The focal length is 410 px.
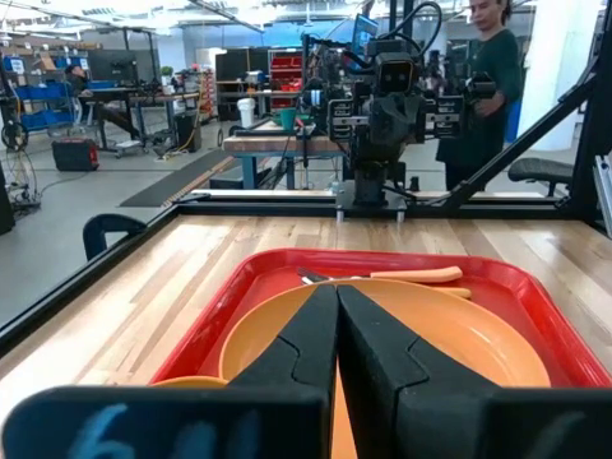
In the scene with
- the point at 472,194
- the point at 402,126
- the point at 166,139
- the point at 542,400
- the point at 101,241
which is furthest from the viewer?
the point at 166,139

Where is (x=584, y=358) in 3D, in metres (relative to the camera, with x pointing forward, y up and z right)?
(0.340, -0.107, 0.230)

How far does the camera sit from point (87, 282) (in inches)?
20.77

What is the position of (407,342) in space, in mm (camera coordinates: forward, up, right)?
(73, -20, 18)

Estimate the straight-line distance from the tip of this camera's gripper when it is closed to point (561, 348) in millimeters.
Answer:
347

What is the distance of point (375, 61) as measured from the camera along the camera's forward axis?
0.592 meters

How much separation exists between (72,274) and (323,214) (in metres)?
0.422

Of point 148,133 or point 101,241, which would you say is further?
point 148,133

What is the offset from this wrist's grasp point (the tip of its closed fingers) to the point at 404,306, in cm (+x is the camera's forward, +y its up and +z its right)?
(31.9, -6.0, 9.3)

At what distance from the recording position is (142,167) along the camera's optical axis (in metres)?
5.226

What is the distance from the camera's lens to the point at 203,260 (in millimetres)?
599

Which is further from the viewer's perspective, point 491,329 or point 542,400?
point 491,329

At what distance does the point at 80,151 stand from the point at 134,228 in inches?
201.43

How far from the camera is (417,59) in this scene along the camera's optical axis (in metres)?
0.574

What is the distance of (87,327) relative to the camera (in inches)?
17.44

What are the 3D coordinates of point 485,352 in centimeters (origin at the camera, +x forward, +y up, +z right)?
(35.7, -10.6, 15.5)

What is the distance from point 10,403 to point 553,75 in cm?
467.2

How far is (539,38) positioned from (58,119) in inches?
213.52

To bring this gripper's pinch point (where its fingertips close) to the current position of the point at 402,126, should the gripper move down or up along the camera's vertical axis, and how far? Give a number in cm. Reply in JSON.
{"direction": "up", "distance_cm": 15.2}

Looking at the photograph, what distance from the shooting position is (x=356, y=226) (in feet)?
2.351

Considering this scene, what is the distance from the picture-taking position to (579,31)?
3765 mm

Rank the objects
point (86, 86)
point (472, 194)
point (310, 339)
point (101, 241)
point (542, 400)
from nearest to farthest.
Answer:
1. point (542, 400)
2. point (310, 339)
3. point (101, 241)
4. point (472, 194)
5. point (86, 86)

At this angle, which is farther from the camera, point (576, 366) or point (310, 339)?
point (576, 366)

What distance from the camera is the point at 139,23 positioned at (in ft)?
16.290

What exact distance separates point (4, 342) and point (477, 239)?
62.4 cm

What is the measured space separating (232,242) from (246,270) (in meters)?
0.144

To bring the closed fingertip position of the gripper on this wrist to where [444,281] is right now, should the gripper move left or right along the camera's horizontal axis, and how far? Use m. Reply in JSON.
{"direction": "right", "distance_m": 0.159}
